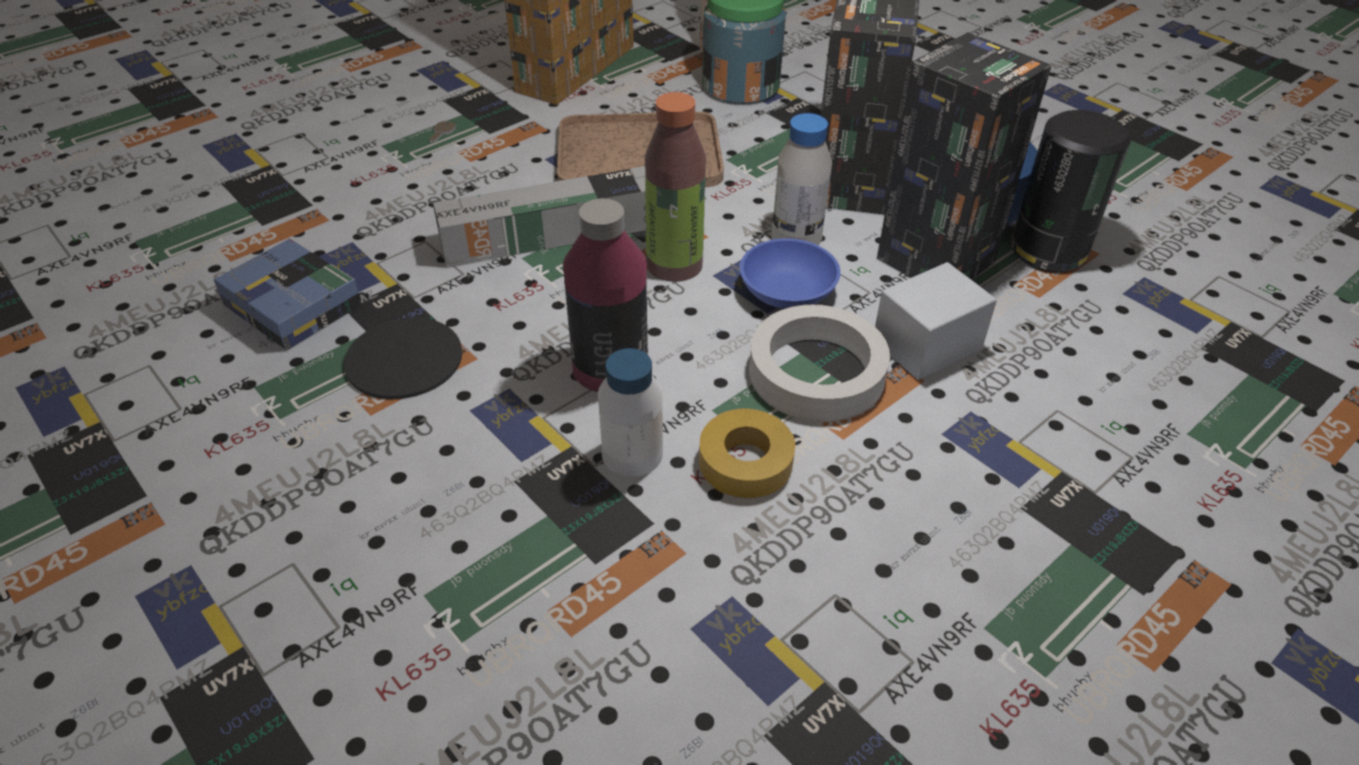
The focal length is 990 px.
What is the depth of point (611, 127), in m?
1.01
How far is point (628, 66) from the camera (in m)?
1.11
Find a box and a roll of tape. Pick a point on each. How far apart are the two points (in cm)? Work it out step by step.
Box: pixel (532, 216), depth ≈ 84.2 cm
Roll of tape: pixel (745, 472), depth ≈ 66.4 cm
Gap across the image ≈ 26.3 cm
Depth gap = 84.2 - 66.4 = 17.8 cm
Total distance = √(gap across the image² + depth gap²) = √(26.3² + 17.8²) = 31.8 cm
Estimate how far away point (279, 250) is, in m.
0.82
